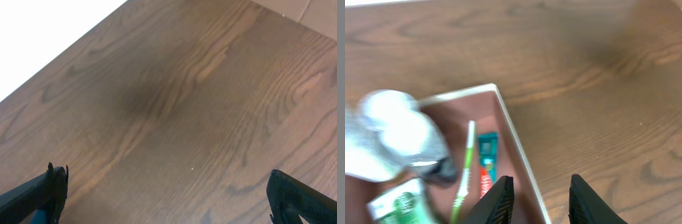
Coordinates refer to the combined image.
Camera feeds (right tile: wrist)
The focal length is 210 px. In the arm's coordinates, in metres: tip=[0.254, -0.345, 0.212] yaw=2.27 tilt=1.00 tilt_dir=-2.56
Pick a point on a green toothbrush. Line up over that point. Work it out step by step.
Green toothbrush: at (464, 172)
Spot straight below the gripper: (504, 216)
Gap right in the picture ≈ -0.064 m
Gap up in the picture ≈ 0.058 m
Picture right, in the arm's axes = (cos(yaw), sin(yaw)) = (cos(2.27), sin(2.27)) = (-0.644, 0.765)
Picture up, in the arm's axes = (-sin(yaw), cos(yaw)) = (-0.765, -0.644)
Move = gap right * picture right + gap up * picture up = -0.064 * (-0.644, 0.765) + 0.058 * (-0.765, -0.644) = (-0.003, -0.086) m
Target = tip + move = (0.254, -0.345) + (-0.003, -0.086) = (0.251, -0.431) m
Length of the move = sqrt((-0.003)^2 + (-0.086)^2) = 0.086 m
Lined up already (within 0.02 m)? 0.086 >= 0.02, so no
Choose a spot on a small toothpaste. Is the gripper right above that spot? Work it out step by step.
Small toothpaste: at (486, 166)
Spot straight below the gripper: (504, 216)
Gap right in the picture ≈ -0.033 m
Gap up in the picture ≈ 0.066 m
Picture right, in the arm's axes = (cos(yaw), sin(yaw)) = (cos(2.27), sin(2.27)) = (-0.644, 0.765)
Picture up, in the arm's axes = (-sin(yaw), cos(yaw)) = (-0.765, -0.644)
Move = gap right * picture right + gap up * picture up = -0.033 * (-0.644, 0.765) + 0.066 * (-0.765, -0.644) = (-0.029, -0.068) m
Target = tip + move = (0.254, -0.345) + (-0.029, -0.068) = (0.225, -0.413) m
Length of the move = sqrt((-0.029)^2 + (-0.068)^2) = 0.074 m
Lined up (within 0.02 m)? 0.074 >= 0.02, so no
